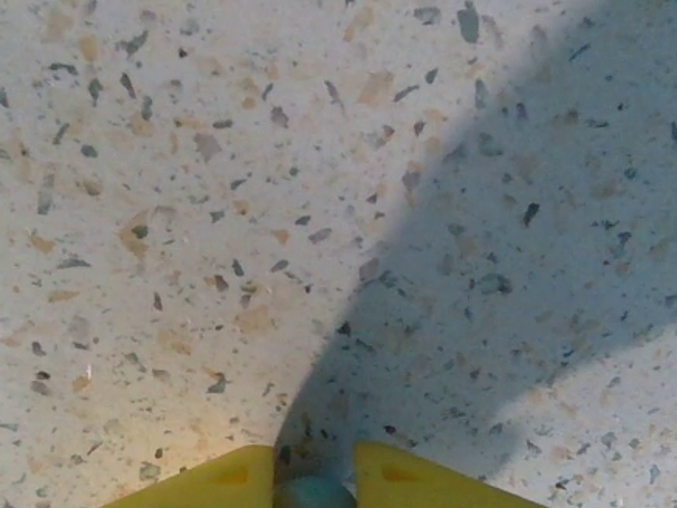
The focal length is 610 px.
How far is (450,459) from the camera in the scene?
0.10 meters

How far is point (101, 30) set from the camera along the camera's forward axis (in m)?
0.07

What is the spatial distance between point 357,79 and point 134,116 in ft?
0.09

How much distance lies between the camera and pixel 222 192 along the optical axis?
0.260 feet

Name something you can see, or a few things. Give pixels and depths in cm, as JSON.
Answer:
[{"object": "speckled table", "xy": [118, 181], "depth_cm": 7.5}]

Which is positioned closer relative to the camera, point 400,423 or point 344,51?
point 344,51

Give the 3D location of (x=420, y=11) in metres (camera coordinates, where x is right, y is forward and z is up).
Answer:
(0.011, 0.078, 0.031)

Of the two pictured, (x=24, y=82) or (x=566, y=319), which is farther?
(x=566, y=319)

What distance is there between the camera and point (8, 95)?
0.07 m

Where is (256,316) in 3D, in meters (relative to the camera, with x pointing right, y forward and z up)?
(-0.012, 0.086, -0.009)

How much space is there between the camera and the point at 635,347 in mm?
107

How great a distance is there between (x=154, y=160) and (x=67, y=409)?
0.04 meters

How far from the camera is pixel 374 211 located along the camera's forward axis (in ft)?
0.28

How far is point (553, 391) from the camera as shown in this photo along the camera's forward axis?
4.13 inches

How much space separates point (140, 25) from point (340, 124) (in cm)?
2.8

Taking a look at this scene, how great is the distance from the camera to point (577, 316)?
101 mm

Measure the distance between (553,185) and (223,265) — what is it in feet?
0.16
